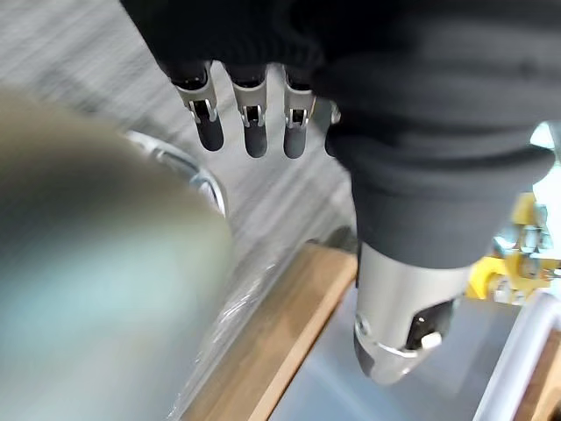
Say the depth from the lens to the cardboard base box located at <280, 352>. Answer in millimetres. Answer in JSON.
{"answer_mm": 585}
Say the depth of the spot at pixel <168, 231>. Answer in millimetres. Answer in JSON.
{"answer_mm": 96}
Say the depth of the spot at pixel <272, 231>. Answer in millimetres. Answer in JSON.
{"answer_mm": 657}
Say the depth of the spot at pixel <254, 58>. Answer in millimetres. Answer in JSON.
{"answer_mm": 76}
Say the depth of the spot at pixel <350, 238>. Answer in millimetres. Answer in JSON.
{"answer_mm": 774}
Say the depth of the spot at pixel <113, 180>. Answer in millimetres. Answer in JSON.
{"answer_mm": 121}
